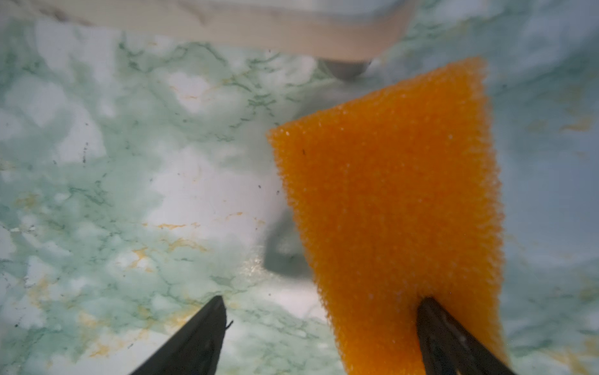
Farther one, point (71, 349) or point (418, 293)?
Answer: Point (71, 349)
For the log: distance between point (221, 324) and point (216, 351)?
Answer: Approx. 0.009 metres
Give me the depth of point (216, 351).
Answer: Approx. 0.093 metres
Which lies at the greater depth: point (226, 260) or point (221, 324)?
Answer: Point (226, 260)
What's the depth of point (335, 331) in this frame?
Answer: Approx. 0.106 metres
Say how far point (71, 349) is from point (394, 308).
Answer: Approx. 0.229 metres
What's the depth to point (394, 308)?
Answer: Approx. 0.086 metres
